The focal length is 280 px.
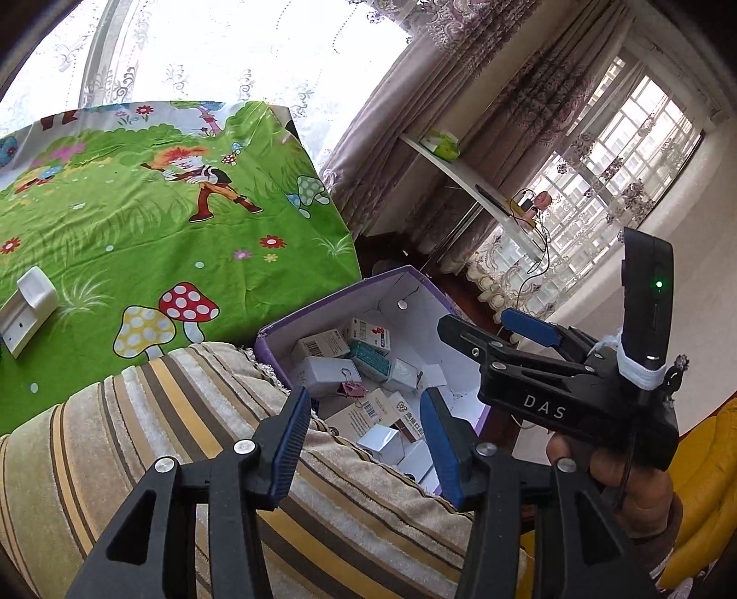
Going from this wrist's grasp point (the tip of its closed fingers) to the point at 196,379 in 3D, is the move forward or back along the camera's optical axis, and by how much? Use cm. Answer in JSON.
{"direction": "forward", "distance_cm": 2.5}

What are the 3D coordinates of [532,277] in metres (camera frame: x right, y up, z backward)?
(0.962, 0.234, -1.404)

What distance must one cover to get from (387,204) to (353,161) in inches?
18.72

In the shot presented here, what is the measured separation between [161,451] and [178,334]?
0.15 meters

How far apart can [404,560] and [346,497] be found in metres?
0.04

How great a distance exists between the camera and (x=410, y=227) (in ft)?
5.67

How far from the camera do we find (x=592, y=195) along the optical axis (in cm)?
106.2

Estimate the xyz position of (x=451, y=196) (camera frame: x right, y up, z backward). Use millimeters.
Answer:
(512, 710, -1484)

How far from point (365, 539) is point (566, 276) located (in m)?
1.72

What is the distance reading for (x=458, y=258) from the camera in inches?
64.90

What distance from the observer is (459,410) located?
1.496 feet

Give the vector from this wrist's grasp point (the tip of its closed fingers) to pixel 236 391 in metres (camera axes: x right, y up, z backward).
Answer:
(-0.079, -0.011, -0.031)

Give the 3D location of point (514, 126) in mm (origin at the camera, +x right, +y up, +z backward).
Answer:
(789, 1001, -1077)

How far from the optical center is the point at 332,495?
118 millimetres

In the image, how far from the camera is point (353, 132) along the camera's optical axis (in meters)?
0.87

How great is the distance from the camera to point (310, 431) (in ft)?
0.52

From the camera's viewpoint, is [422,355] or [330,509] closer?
[330,509]

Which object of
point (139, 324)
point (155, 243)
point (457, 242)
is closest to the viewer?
point (139, 324)

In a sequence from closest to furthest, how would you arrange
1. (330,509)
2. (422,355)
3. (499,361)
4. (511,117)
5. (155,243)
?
(330,509), (499,361), (155,243), (422,355), (511,117)

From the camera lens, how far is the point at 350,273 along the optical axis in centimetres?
39.2

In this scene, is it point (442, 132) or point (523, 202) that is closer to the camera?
point (442, 132)

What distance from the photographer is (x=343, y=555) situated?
9.1 cm

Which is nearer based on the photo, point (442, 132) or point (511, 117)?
point (442, 132)

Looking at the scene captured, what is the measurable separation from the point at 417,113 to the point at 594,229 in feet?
3.84

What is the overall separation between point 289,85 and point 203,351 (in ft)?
2.83

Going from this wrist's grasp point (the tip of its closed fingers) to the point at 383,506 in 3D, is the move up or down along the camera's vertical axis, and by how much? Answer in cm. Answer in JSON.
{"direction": "down", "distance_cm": 6.0}

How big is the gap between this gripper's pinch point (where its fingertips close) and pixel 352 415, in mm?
209
